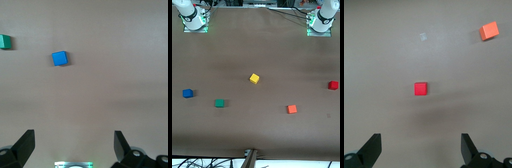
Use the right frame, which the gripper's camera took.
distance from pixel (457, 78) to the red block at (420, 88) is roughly 16.8 centimeters
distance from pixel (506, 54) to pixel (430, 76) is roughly 32.7 centimeters
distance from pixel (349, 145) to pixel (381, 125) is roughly 20.4 centimeters
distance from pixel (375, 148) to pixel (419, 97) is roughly 47.1 centimeters
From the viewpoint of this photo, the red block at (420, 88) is 54.6 centimeters away.
